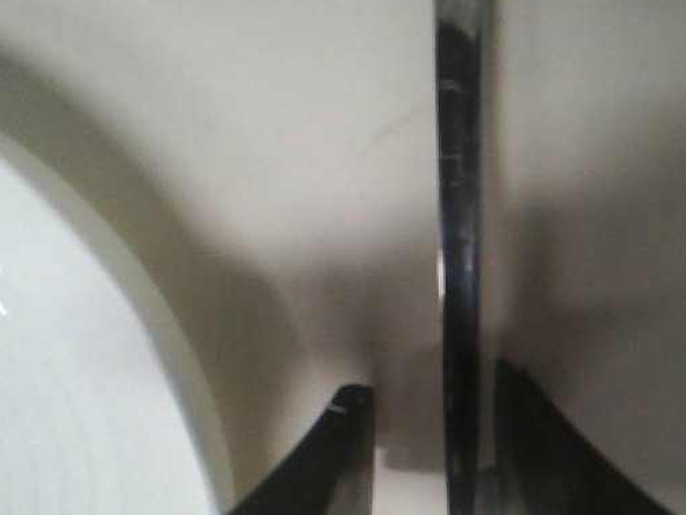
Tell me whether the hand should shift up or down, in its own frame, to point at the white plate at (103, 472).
The gripper should go down.

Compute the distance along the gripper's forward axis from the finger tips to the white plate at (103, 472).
1.6 centimetres or so.

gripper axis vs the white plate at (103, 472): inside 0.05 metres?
No.

